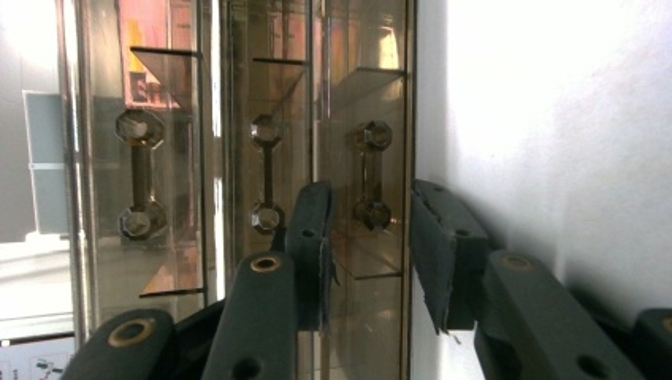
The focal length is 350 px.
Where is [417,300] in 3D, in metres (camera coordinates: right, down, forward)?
(0.028, 0.038, 0.120)

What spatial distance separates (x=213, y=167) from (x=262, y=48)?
0.129ft

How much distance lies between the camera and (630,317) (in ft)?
0.18

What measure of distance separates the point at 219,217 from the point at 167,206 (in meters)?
0.01

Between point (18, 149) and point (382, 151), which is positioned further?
point (18, 149)

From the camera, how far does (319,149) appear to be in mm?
112

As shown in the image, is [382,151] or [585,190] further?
[382,151]

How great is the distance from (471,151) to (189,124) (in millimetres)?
80

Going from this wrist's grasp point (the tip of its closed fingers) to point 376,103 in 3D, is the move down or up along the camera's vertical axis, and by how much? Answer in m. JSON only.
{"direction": "up", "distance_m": 0.037}

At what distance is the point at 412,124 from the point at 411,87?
0.01m

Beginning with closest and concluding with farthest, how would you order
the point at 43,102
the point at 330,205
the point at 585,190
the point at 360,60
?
the point at 585,190
the point at 330,205
the point at 360,60
the point at 43,102

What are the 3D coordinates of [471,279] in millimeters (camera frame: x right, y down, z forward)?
(28, 18, 70)

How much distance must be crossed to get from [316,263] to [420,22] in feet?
0.30

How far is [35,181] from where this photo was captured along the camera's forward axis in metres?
1.69

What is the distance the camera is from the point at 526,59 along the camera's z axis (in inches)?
2.96

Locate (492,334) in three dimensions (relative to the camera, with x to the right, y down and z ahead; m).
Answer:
(0.029, 0.027, 0.064)

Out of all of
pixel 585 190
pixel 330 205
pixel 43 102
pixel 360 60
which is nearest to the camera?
pixel 585 190

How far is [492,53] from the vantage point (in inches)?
3.36

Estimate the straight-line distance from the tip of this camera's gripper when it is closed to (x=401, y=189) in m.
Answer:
0.02

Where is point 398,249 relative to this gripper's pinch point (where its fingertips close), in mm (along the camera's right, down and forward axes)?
(12, 13, 7)

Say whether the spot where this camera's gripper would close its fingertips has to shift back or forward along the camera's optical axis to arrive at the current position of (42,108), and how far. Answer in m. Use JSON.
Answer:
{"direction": "forward", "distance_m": 1.521}

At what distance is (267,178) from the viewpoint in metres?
0.11

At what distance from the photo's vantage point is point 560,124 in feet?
0.22

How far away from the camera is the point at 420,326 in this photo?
118mm

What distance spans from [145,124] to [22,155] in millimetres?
2223

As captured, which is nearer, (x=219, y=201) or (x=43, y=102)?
(x=219, y=201)

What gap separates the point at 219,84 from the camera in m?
0.10
